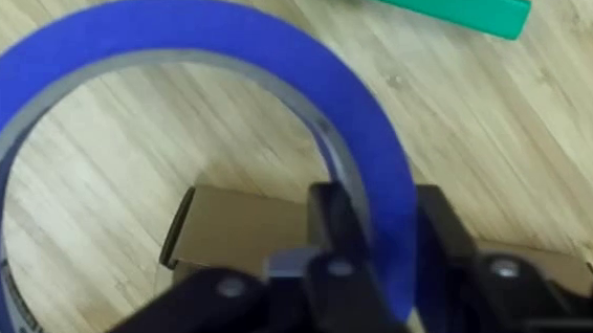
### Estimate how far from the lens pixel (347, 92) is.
15.6cm

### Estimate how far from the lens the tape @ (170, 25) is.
14.7cm

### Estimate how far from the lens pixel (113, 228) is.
34.5cm

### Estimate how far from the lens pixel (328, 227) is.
15.1cm

